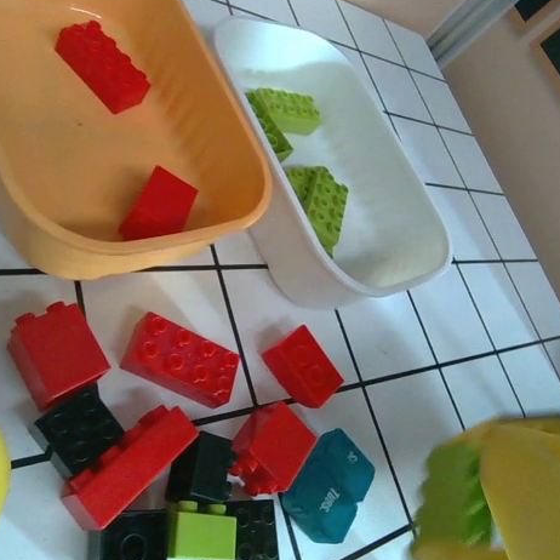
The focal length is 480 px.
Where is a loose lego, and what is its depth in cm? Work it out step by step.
Location: (181, 359)
Edge pixels: (132, 338), (233, 383)
Size in the image = √((233 − 132)² + (383 − 338)²) = 111 px
Physical size ≈ 6.4 cm
Distance from the camera = focal length × physical size / size in the image = 480 × 6.4 / 111 = 27.7 cm
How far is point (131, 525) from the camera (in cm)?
21.8
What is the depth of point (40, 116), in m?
0.310
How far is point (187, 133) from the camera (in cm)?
35.5
